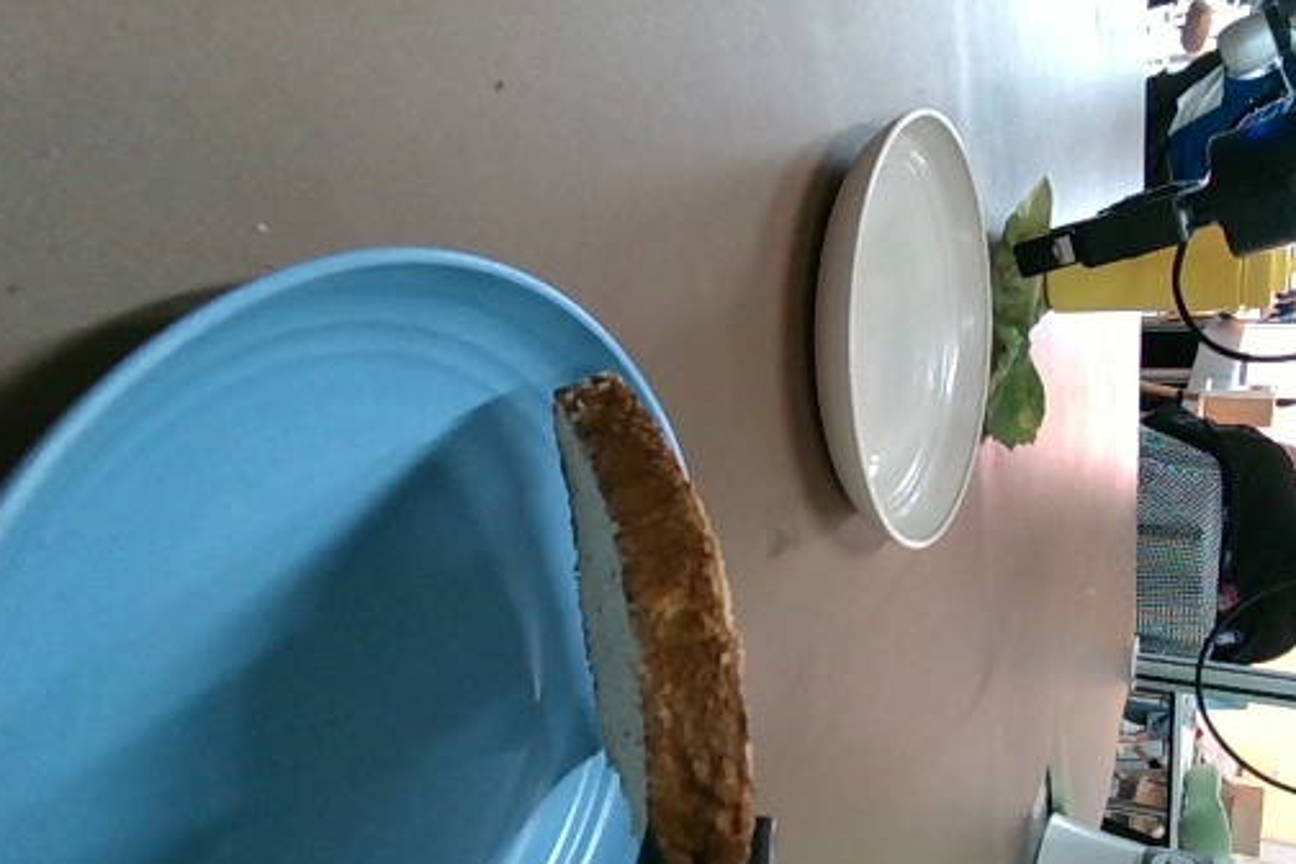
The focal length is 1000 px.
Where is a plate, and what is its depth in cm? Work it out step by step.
Pixel: (901, 340)
Edges: (903, 117), (903, 543)
Span in the image = 543 - 117 = 426 px
Actual span ≈ 19.5 cm
Distance = focal length * actual span / span in the image = 1000 * 19.5 / 426 = 45.8 cm
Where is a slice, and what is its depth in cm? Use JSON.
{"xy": [667, 657], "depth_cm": 13.1}
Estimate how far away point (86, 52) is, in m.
0.16
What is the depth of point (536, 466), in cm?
25.4
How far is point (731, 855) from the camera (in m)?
0.13
